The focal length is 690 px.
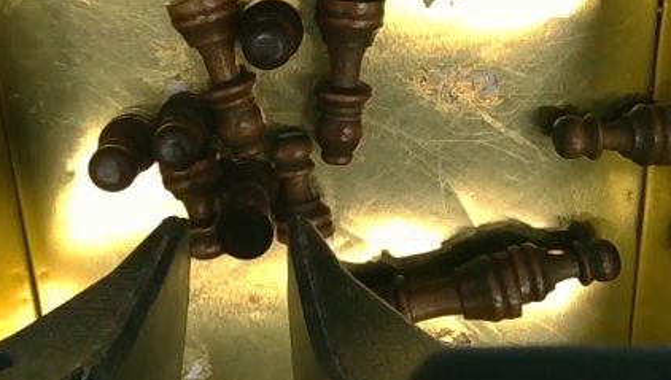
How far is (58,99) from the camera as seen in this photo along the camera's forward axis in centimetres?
17.4

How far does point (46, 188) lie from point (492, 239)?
123mm

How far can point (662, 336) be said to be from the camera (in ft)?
0.624

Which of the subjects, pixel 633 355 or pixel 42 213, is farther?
pixel 42 213

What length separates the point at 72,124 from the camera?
0.177 meters

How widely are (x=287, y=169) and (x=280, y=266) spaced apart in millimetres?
33

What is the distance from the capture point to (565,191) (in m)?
0.192

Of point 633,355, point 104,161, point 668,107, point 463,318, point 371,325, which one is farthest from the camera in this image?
point 463,318

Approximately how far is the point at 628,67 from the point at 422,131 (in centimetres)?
5.4

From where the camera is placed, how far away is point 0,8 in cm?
16.5

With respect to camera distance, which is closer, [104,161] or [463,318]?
[104,161]

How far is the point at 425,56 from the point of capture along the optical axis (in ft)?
0.580

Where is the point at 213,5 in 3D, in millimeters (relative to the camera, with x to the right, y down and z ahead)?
(-28, -42, 153)

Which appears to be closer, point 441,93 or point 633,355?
point 633,355

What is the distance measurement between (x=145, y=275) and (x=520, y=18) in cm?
11.7

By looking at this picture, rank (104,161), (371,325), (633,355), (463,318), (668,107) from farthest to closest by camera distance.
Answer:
(463,318) > (668,107) > (104,161) > (371,325) > (633,355)

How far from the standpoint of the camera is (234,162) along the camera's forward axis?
0.176 m

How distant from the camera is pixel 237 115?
0.165 metres

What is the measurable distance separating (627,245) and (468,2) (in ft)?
0.267

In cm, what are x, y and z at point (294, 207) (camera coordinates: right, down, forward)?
(-1.1, 0.4, 17.8)

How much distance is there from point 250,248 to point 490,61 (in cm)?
7.8

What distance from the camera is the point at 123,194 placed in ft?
0.606

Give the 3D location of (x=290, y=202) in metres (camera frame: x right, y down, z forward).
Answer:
(-0.012, 0.003, 0.178)
